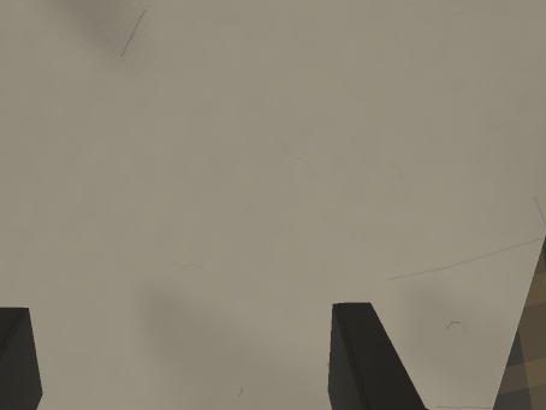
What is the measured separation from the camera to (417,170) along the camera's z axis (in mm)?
137

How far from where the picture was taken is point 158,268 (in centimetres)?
14.4

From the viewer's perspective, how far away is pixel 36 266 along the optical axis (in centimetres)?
14.2

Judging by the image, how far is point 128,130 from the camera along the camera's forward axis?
0.424 feet

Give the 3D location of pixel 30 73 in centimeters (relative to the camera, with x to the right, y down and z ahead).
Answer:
(-4.9, -2.7, 12.3)

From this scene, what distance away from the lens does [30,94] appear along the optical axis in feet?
0.409

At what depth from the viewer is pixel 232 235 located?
0.141 meters

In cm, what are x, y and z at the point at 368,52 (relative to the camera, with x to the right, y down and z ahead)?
(1.9, -3.1, 12.5)

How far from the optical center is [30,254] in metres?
0.141

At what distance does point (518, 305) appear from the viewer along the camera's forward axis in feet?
0.504

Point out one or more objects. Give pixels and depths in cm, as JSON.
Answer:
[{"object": "box", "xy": [213, 156], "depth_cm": 13.3}]
